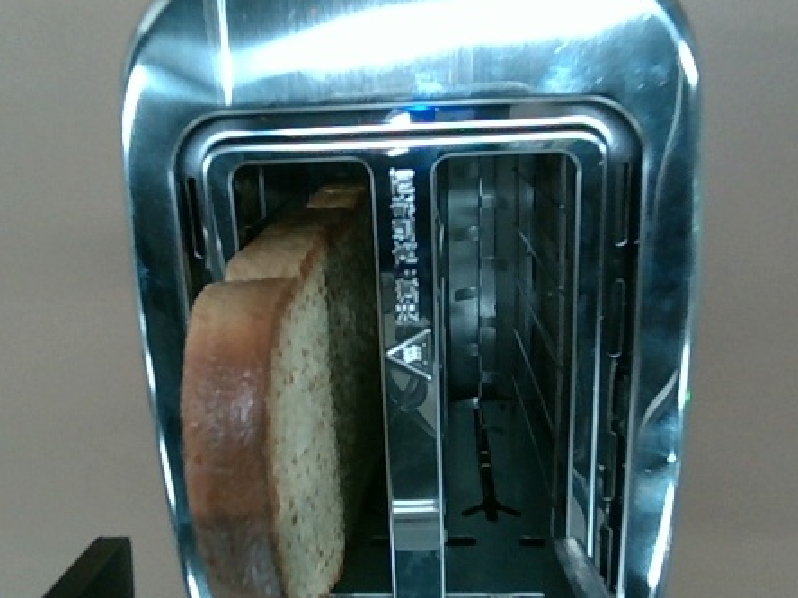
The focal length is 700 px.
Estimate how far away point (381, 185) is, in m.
0.178
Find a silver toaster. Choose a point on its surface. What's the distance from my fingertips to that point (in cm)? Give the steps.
Where the fingertips would meet: at (341, 549), depth ~ 16.4 cm
Silver toaster: at (493, 72), depth ~ 16.7 cm
Forward = object depth - fingertip depth = 16.7 - 16.4 = 0.3 cm
Right of the fingertips ~ 3.6 cm
Down from the fingertips ~ -11.3 cm
Total distance = sqrt(forward**2 + right**2 + down**2) = sqrt(0.3**2 + 3.6**2 + (-11.3)**2) = 11.9 cm
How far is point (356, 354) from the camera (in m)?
0.217
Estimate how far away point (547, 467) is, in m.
0.238
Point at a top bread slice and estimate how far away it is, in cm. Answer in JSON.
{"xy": [281, 354], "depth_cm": 16.1}
